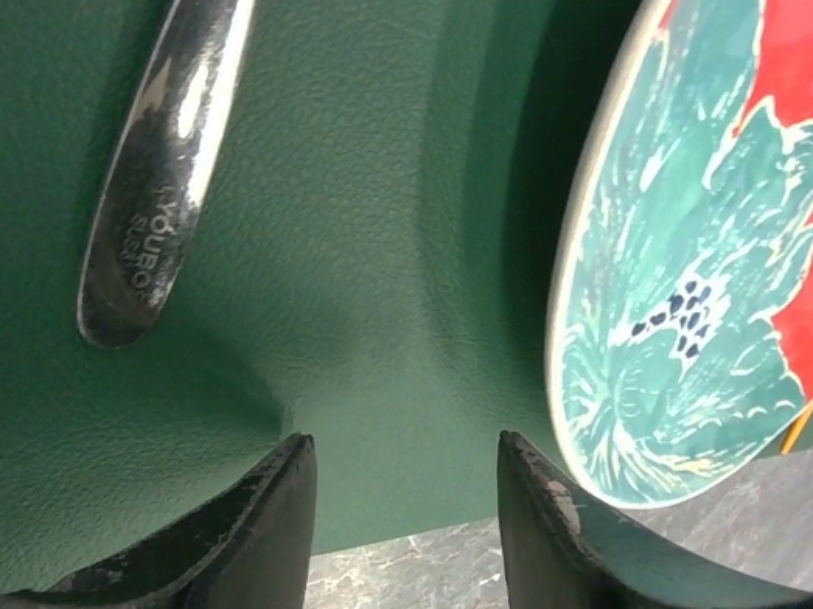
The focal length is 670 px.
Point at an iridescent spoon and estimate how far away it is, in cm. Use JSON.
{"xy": [167, 153], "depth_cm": 10.7}
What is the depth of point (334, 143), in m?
0.13
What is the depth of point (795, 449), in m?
0.39
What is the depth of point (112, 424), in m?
0.13
